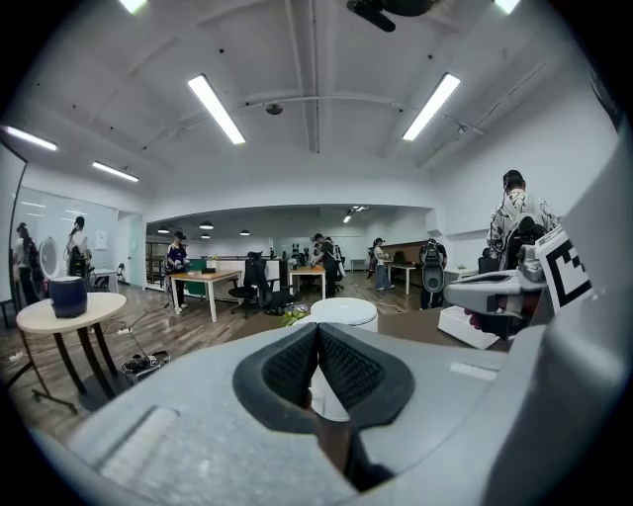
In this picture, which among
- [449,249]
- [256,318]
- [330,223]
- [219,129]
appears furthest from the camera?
[330,223]

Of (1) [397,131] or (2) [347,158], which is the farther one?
(2) [347,158]

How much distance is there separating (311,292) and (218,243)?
4166mm

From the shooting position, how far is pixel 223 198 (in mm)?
3176

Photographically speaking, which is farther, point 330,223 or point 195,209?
point 330,223

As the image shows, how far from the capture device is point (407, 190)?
3092 mm

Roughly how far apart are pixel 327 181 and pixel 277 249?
3.337m

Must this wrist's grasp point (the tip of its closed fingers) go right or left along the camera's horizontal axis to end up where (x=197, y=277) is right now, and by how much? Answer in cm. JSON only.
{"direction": "left", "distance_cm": 205.0}

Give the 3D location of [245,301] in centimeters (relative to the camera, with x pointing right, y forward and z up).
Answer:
(-136.1, 264.0, -96.1)

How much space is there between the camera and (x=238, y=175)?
10.375 ft

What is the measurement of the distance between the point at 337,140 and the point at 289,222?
3.326 meters

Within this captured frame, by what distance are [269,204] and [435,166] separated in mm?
4246

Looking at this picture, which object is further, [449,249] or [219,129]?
[449,249]

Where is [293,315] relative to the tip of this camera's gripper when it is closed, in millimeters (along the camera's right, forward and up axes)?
(-104, 473, -209)

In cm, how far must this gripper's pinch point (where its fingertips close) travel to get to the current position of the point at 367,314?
18.0

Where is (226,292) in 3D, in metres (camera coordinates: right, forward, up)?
(-2.051, 3.030, -0.908)

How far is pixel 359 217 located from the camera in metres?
5.545

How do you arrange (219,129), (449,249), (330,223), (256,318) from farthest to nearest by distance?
(330,223) → (449,249) → (219,129) → (256,318)

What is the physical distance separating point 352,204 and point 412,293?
3058 millimetres

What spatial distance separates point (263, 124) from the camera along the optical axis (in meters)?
2.317

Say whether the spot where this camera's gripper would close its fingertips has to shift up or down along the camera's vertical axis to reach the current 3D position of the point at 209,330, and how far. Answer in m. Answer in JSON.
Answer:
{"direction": "down", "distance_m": 1.138}

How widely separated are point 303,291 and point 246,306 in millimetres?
2087

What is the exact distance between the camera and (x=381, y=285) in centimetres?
449.0

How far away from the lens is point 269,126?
2.414m

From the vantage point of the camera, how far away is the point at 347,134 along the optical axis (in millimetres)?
2682

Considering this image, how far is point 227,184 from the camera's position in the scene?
317.2 centimetres

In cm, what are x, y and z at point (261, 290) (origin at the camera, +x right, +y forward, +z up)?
(-80.2, 207.1, -55.5)
